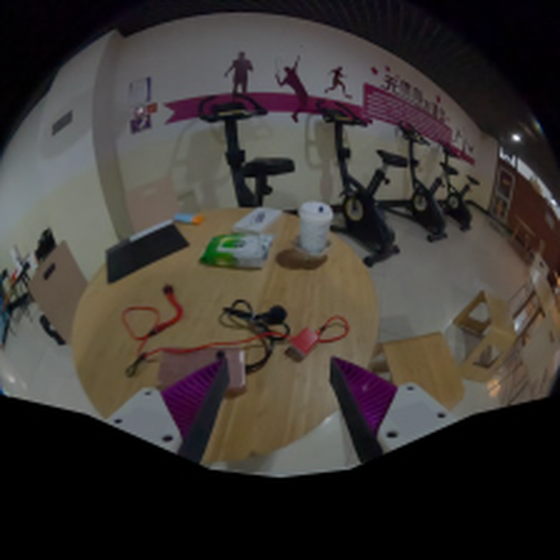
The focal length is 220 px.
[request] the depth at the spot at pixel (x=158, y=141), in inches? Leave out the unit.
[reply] 56.7
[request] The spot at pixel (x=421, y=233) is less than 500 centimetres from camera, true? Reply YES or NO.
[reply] YES
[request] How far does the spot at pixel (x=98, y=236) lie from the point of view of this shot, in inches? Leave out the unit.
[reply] 50.5
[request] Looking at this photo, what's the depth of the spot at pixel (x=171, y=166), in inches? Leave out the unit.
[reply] 65.4
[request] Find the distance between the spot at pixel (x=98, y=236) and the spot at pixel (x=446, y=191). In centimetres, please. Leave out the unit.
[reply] 540.2
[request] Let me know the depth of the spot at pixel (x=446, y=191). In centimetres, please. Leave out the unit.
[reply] 316.6
